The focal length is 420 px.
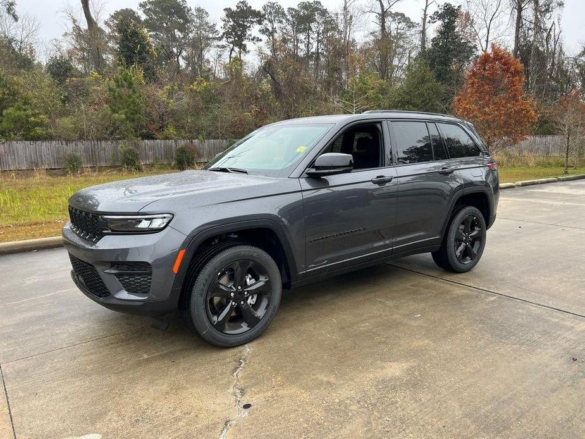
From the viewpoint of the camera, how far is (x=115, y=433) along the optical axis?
240 centimetres

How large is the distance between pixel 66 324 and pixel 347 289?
2.82m

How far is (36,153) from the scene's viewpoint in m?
20.9

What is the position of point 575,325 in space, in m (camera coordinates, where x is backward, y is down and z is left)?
(-3.69, 0.93, -2.48)

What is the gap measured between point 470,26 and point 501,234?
32.5m

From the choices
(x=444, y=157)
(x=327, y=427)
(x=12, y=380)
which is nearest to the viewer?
(x=327, y=427)

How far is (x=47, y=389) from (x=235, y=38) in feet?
134

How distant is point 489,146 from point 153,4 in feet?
115

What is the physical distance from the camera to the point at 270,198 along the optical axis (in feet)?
11.1

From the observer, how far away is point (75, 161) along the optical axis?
20766 mm

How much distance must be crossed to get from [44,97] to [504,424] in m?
25.1

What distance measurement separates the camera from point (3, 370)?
310 centimetres

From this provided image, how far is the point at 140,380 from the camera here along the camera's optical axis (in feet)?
9.64

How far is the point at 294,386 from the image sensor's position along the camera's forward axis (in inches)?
111

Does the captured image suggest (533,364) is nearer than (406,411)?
No

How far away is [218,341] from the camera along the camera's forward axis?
127 inches

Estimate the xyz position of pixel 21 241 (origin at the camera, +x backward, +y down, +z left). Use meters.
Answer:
(-6.71, 0.35, 4.34)

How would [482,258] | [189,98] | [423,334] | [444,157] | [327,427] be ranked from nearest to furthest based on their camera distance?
[327,427] < [423,334] < [444,157] < [482,258] < [189,98]

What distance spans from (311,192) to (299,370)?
4.75 ft

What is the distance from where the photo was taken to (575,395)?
8.84ft

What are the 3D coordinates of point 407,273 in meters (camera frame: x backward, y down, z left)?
(-5.22, 0.67, -1.43)

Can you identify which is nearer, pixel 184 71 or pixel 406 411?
pixel 406 411

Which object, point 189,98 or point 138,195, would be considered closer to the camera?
point 138,195
